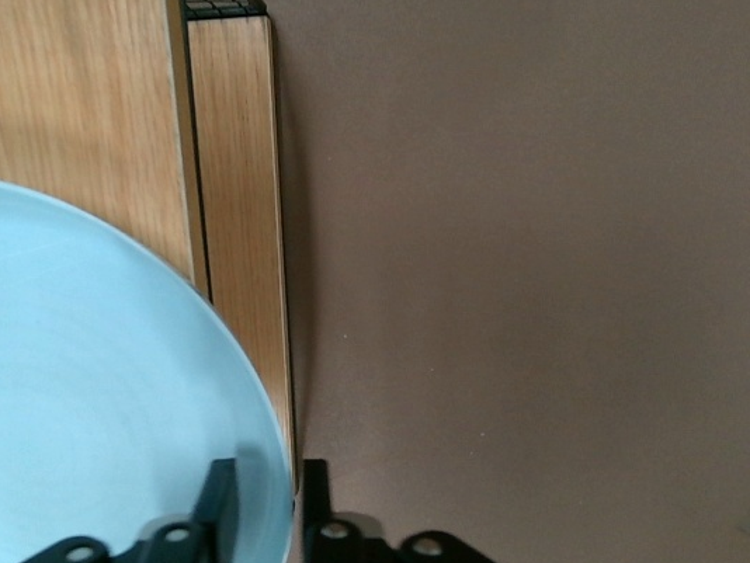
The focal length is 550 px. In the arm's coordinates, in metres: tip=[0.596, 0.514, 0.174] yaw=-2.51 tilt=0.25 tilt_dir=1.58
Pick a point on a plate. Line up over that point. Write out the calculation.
Plate: pixel (52, 391)
Spot straight below the gripper: (268, 489)
Offset right in the picture ≈ -0.069 m
Offset up in the picture ≈ 0.026 m
Picture right, in the arm's axes = (cos(yaw), sin(yaw)) = (cos(-2.51), sin(-2.51)) = (-0.807, -0.590)
Picture up, in the arm's axes = (-sin(yaw), cos(yaw)) = (0.590, -0.807)
Move = offset right × picture right + offset up × picture up = -0.069 × (-0.807, -0.590) + 0.026 × (0.590, -0.807) = (0.071, 0.020) m
Target = tip + move = (0.596, 0.514) + (0.071, 0.020) = (0.667, 0.534) m
Length of the move = √(0.071² + 0.020²) = 0.074 m
Lined up to begin with (within 0.02 m)? 0.074 ≥ 0.02, so no
